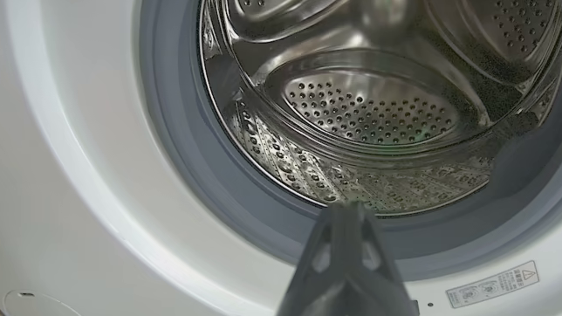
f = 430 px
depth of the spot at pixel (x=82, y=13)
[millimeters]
336 mm
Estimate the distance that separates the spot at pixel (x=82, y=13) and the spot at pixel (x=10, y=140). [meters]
0.128 m
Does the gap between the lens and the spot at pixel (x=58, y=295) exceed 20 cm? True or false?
true
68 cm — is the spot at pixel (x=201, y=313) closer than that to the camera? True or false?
true
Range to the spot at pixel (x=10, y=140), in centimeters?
38.7 cm
